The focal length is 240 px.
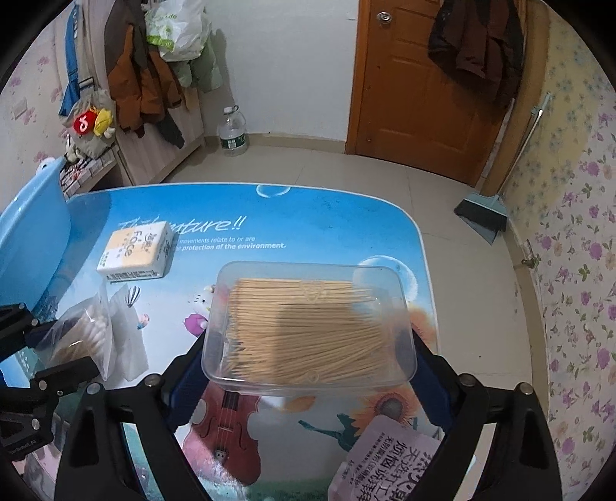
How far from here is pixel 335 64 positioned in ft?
2.992

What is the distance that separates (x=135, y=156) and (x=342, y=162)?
1.161 metres

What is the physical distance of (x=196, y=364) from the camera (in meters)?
0.083

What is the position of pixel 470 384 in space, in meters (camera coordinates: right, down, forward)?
(0.059, 0.043, 0.062)

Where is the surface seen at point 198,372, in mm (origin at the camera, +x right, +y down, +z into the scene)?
(-46, 45, 83)

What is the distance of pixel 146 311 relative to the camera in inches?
5.59

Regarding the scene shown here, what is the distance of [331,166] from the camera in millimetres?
1268

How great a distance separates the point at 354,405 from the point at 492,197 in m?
1.296

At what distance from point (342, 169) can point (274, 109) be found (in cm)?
57.6

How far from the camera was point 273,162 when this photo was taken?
1.289 meters

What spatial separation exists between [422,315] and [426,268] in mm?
44

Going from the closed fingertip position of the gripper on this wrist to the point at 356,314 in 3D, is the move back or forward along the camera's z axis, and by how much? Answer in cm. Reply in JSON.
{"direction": "back", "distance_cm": 2.5}

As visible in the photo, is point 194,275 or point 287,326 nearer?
point 287,326

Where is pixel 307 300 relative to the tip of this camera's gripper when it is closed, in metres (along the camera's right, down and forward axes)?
(-0.002, -0.020, -0.021)

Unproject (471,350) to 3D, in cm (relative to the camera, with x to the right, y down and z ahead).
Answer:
(58.1, 30.9, 65.2)

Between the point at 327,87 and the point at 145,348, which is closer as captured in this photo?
the point at 145,348

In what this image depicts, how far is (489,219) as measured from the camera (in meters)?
0.942

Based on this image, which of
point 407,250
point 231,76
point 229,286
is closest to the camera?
point 229,286

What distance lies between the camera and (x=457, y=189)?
1205 mm

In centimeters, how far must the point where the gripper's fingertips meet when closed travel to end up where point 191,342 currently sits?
7.7

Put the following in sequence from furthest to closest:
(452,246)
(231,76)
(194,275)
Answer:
1. (231,76)
2. (452,246)
3. (194,275)

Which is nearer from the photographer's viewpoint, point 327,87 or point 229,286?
point 229,286

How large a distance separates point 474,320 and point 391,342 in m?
0.882

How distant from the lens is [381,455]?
85 millimetres

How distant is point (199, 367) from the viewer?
85 millimetres

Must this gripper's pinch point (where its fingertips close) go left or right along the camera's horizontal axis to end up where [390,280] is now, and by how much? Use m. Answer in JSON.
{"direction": "right", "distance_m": 0.039}

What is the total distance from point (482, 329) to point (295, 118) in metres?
1.469
